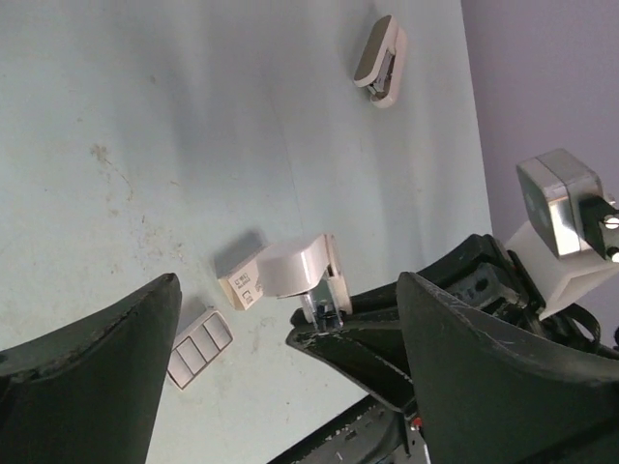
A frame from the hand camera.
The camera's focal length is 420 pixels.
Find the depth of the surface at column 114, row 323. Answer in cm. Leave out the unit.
9
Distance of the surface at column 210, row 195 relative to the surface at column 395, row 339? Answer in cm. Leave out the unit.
18
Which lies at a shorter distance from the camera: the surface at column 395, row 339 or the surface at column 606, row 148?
surface at column 395, row 339
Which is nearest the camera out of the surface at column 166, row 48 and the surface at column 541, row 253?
surface at column 541, row 253
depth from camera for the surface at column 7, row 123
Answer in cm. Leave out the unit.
24
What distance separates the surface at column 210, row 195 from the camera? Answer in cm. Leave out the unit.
33
